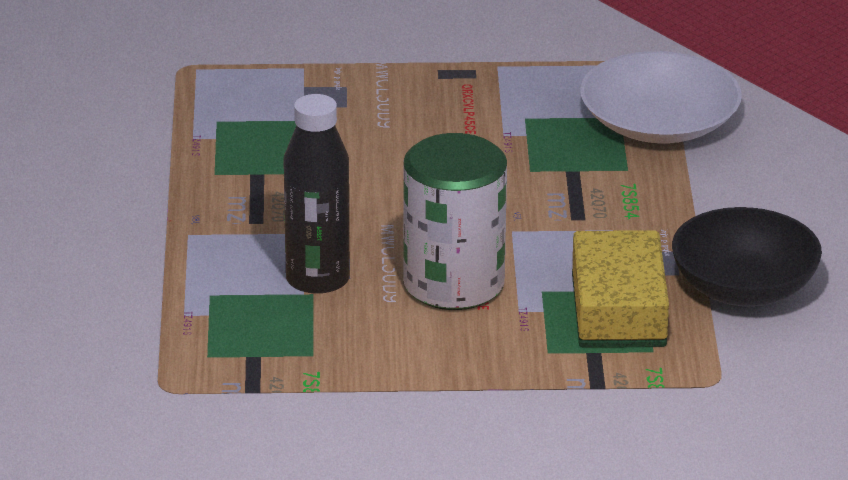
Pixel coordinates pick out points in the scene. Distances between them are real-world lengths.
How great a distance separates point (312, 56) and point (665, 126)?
0.301 metres

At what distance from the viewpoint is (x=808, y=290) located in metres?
2.620

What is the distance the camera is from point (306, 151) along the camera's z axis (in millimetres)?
2552

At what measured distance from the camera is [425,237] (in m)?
2.563

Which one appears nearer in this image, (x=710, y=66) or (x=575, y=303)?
(x=575, y=303)

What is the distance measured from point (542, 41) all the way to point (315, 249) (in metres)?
0.408

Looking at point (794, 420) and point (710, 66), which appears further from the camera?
point (710, 66)

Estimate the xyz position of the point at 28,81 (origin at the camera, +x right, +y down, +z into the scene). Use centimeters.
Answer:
(-31.5, -12.6, 286.2)

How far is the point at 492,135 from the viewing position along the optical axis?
2.795 meters

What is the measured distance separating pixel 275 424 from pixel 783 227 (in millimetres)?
424

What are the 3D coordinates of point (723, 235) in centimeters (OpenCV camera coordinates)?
(22.1, -0.3, 264.9)

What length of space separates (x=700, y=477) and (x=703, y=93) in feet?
1.599

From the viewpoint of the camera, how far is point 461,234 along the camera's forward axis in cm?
255.4

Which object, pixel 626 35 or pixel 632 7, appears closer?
pixel 626 35

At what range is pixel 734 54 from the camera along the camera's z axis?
14.899 ft

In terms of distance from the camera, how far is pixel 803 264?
261.9 centimetres

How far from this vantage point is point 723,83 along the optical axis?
111.11 inches
